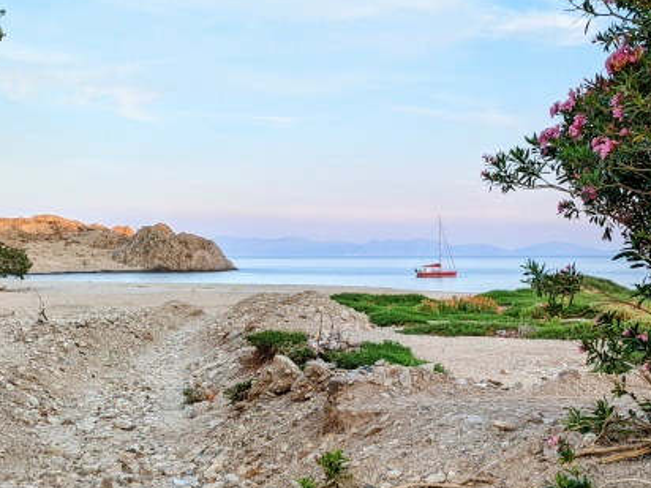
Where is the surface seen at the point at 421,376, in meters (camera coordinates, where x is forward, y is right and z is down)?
(10.11, 1.38, 1.89)

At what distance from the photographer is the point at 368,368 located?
10.4 metres

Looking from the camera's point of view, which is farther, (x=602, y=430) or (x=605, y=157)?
(x=602, y=430)

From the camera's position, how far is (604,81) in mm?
4434

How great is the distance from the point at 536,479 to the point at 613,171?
2.37 metres

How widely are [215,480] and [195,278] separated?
65083 mm

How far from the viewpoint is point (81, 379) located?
1415 cm

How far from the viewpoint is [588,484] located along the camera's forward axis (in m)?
4.66

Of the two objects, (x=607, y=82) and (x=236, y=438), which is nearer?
(x=607, y=82)

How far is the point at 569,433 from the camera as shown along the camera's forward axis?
591 centimetres

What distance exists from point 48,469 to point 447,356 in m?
8.65

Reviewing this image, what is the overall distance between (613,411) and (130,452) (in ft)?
20.6

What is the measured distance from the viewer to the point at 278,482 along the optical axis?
7534 mm

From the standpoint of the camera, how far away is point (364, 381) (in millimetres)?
9179

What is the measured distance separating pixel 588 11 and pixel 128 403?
10.3 meters

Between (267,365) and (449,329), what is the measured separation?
980 centimetres

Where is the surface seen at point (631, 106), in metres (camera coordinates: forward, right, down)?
(4.03, 1.79, -0.80)

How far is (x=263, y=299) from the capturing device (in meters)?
24.3

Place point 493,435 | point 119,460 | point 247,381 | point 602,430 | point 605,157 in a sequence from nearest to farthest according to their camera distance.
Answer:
point 605,157 → point 602,430 → point 493,435 → point 119,460 → point 247,381

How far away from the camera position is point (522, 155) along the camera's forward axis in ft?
16.6

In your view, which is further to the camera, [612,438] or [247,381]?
[247,381]

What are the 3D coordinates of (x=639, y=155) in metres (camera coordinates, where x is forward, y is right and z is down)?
(4.47, 2.04, -0.57)

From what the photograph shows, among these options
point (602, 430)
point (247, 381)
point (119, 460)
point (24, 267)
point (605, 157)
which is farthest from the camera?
point (24, 267)
